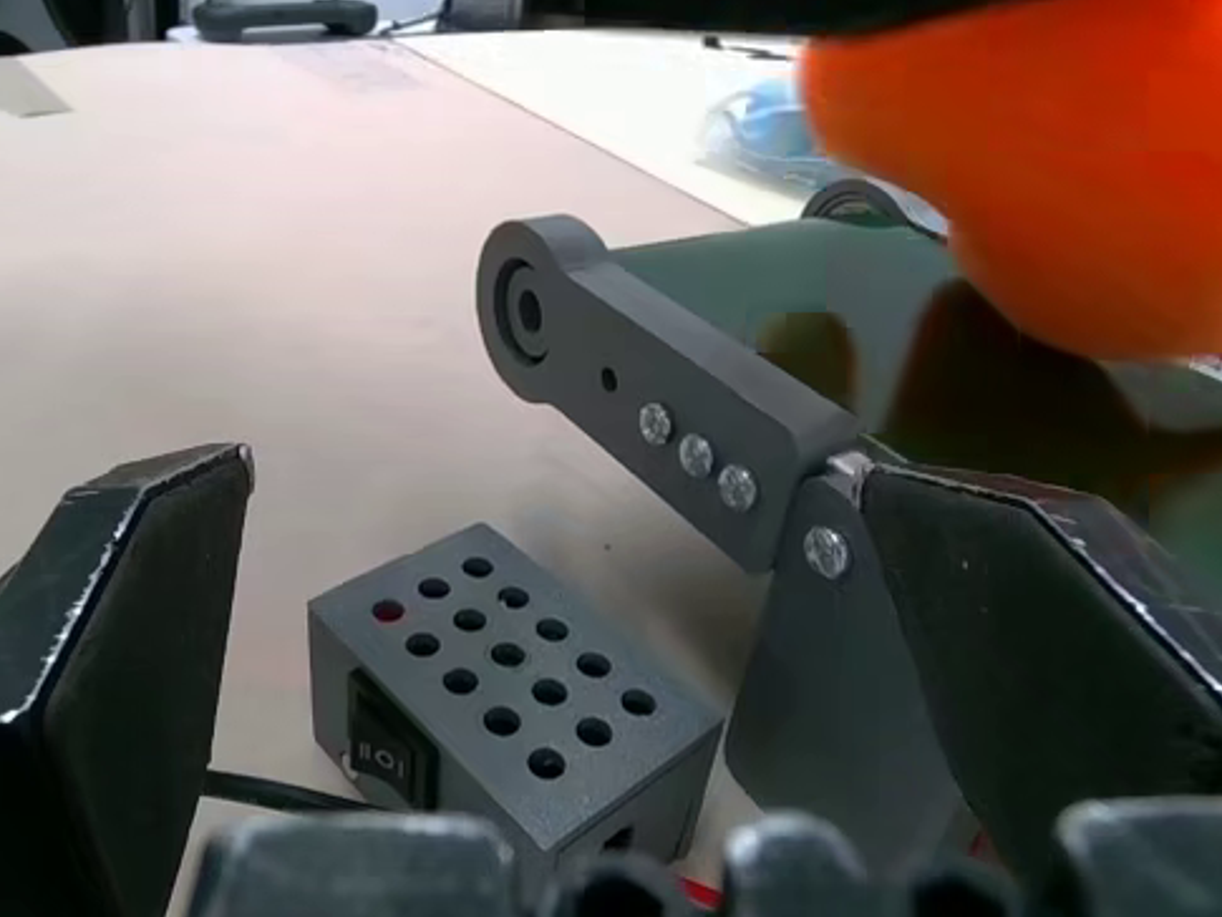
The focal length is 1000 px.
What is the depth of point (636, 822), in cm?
14.8
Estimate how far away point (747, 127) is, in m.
0.470
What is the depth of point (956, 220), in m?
0.182
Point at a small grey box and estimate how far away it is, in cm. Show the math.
Pixel: (479, 691)
Edge pixels: (335, 588), (673, 856)
Span in pixels = √((673 - 335)² + (856 - 588)²) = 431 px
True span ≈ 7.2 cm
Distance from the camera = focal length × true span / span in pixels = 1000 × 7.2 / 431 = 16.7 cm
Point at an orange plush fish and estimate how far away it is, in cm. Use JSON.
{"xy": [1104, 129], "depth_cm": 14.9}
